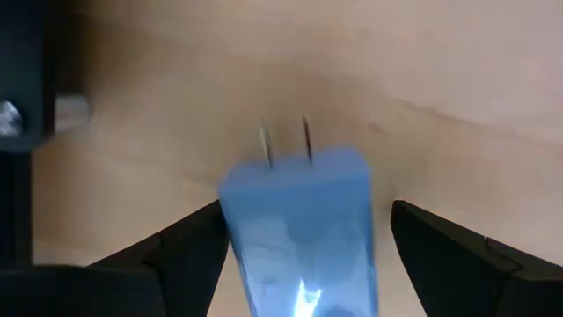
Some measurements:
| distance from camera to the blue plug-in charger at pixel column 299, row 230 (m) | 0.09 |
